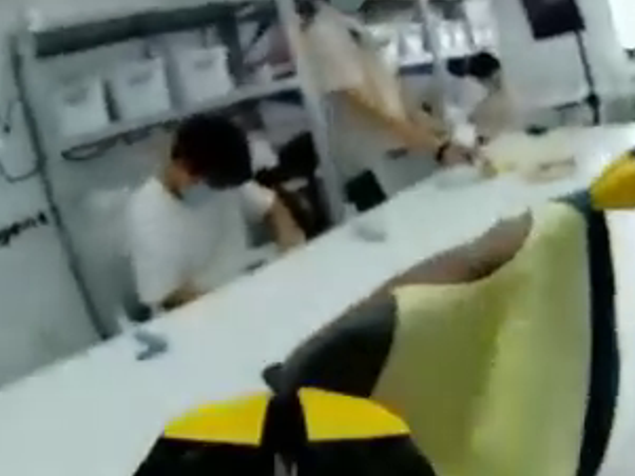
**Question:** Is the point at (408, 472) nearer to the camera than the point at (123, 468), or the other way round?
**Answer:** the point at (408, 472)

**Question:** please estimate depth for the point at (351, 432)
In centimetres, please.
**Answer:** 9.0 centimetres

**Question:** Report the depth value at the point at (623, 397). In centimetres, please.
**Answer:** 26.6 centimetres

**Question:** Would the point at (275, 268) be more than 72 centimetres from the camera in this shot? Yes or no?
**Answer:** no

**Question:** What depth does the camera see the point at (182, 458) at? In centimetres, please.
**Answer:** 7.9 centimetres

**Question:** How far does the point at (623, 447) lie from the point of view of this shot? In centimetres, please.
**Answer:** 22.8 centimetres

